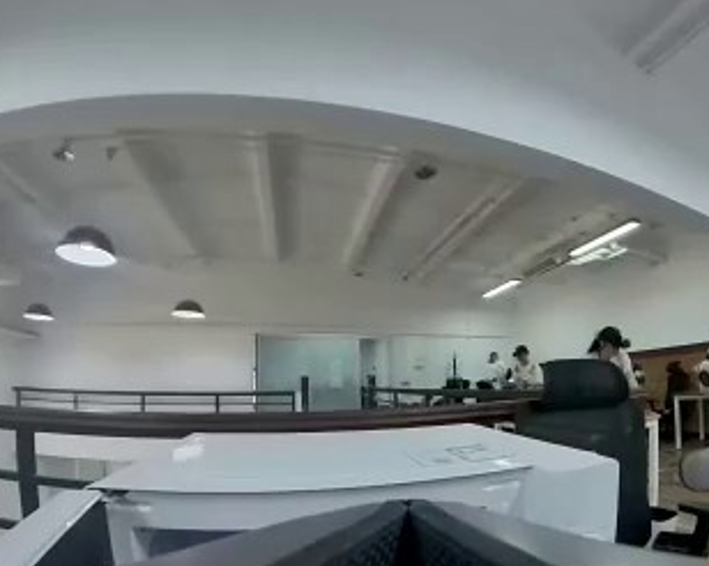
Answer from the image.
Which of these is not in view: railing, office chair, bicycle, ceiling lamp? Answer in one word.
Bicycle
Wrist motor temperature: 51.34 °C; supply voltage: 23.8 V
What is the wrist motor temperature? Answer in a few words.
51.34 °C
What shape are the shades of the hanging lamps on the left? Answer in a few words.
Dome-shaped
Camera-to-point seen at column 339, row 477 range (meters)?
0.25 m
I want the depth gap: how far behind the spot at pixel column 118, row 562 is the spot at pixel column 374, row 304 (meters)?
5.46 m
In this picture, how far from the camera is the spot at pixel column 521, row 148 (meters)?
1.48 m
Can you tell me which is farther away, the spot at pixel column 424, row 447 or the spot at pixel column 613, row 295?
the spot at pixel column 613, row 295
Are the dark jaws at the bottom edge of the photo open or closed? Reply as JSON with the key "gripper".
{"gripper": "closed"}
